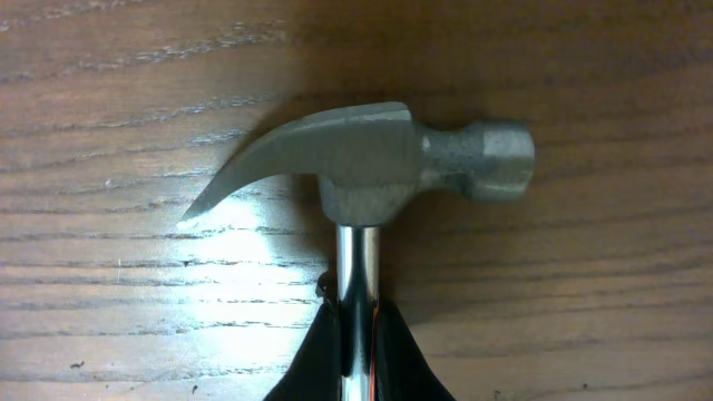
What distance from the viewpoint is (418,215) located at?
0.086 metres

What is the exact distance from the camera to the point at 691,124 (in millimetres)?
77

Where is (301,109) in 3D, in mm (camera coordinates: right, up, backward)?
(-11, 19, -77)

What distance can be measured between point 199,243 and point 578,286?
9.8cm

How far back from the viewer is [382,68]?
0.241ft

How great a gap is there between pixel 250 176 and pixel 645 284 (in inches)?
4.06

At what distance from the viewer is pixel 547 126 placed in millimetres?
77

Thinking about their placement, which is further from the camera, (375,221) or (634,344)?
(634,344)

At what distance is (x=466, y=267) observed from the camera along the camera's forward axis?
0.092 meters

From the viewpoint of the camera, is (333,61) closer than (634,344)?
Yes

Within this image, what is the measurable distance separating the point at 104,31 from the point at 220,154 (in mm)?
32

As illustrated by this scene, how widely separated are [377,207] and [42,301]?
3.78 inches

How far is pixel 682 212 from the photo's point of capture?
0.085 m

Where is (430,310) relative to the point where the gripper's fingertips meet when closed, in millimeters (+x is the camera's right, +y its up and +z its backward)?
(21, 5, -2)

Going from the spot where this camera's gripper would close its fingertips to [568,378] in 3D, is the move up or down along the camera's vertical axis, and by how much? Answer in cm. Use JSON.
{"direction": "down", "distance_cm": 1.8}

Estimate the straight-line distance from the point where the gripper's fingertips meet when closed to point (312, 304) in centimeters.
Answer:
1.3

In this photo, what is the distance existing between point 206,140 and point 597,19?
3.28 inches

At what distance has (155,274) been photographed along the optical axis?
0.308ft

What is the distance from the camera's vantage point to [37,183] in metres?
0.084

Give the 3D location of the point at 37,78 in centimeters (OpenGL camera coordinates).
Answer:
(-6.6, 2.5, -7.5)

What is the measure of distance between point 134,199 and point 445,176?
72mm

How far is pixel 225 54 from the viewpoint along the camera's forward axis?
0.072 metres

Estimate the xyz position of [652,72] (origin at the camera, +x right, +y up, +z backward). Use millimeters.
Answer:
(61, 26, -73)

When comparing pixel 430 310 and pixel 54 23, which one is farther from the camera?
pixel 430 310

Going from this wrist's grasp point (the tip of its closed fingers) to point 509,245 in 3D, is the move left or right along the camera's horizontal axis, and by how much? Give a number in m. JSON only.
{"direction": "right", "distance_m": 0.039}
